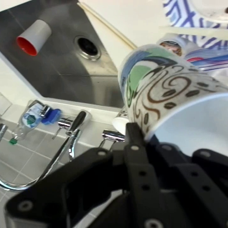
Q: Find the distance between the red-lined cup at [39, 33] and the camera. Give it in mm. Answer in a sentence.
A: The camera is separated from the red-lined cup at [39, 33] by 860 millimeters.
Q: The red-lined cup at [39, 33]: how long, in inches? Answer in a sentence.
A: Tip to tip, the red-lined cup at [39, 33] measures about 5.5 inches.
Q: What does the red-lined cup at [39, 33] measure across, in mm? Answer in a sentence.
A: The width across the red-lined cup at [39, 33] works out to 81 millimeters.
